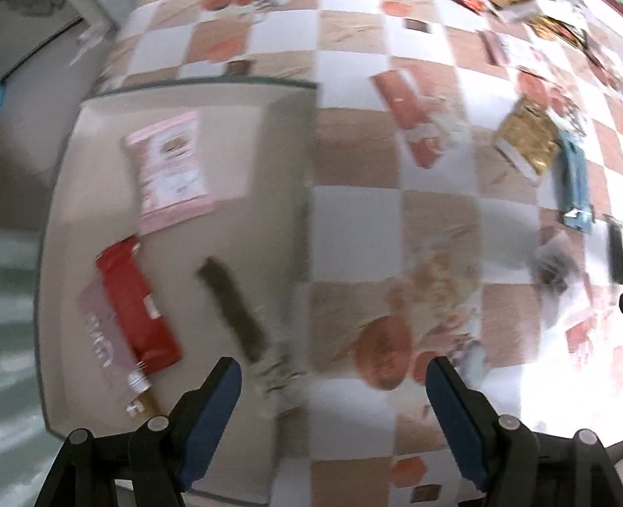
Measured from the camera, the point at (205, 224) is 7.0 in away.
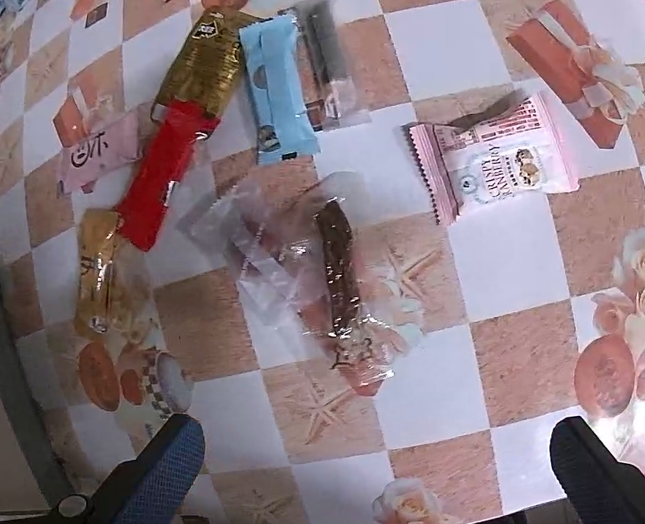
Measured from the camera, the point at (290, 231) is 8.0 in away.
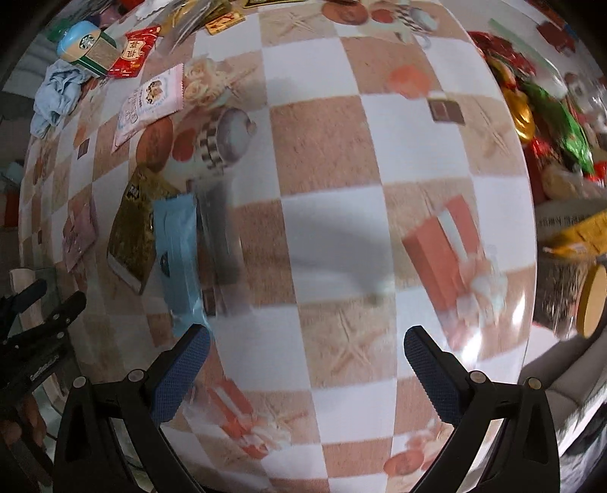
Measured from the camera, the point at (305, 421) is 6.5 in away.
